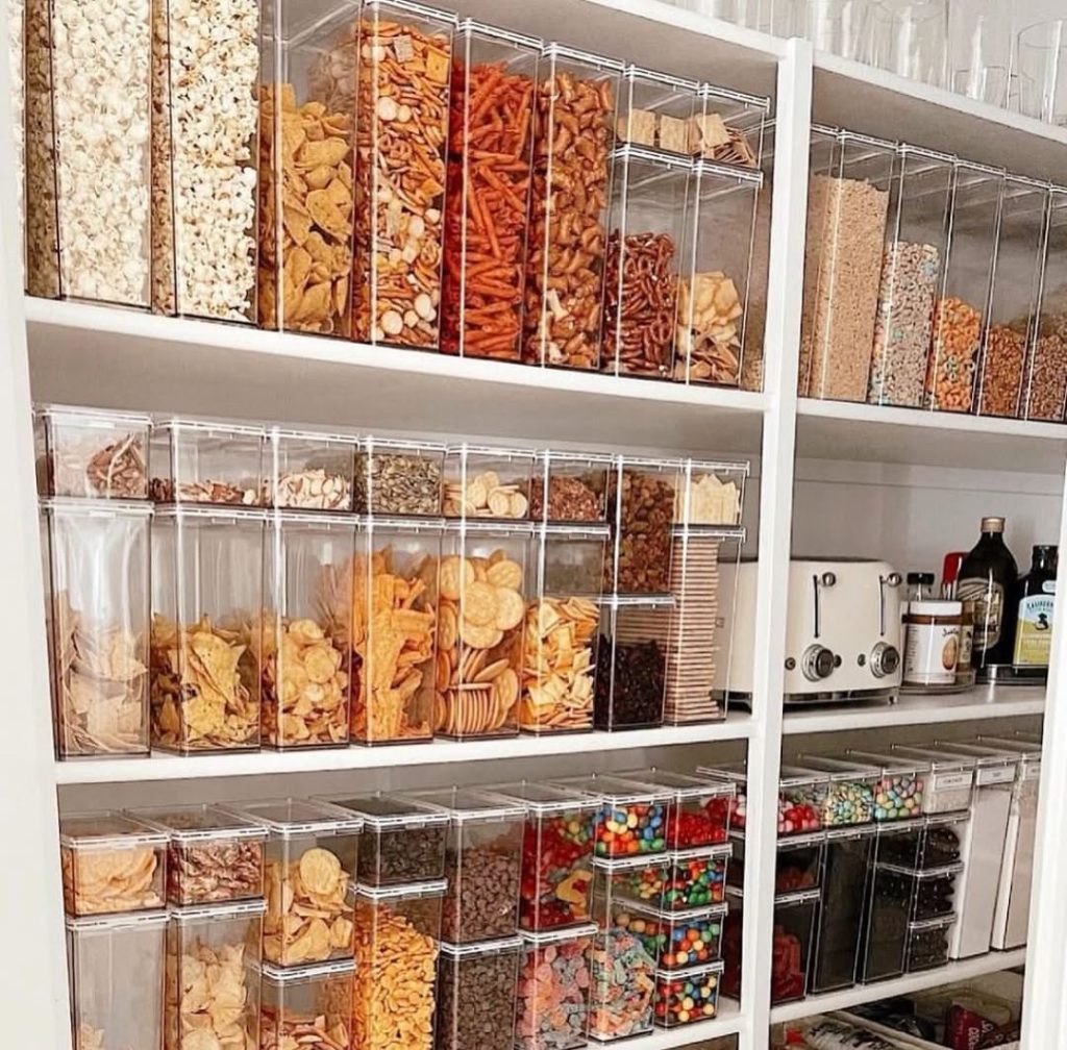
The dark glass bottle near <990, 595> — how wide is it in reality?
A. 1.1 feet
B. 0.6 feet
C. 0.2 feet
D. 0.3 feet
D

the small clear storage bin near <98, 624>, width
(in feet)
0.4 feet

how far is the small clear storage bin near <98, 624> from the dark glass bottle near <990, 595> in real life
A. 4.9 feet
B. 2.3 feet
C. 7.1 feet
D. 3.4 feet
A

